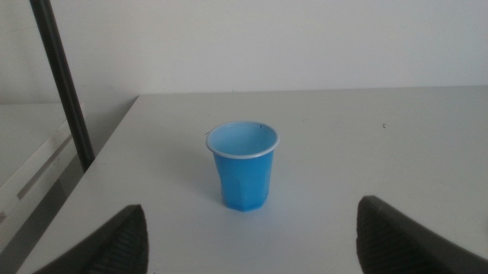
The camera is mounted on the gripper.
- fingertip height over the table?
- To bring its tips level with the table, the hand must descend 0.160 meters.
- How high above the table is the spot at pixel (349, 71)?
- The spot at pixel (349, 71) is 0.039 meters above the table.
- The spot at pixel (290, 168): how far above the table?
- Measured up from the table, the spot at pixel (290, 168) is at 0.000 meters.
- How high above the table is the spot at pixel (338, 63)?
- Relative to the table, the height of the spot at pixel (338, 63) is 0.054 meters.
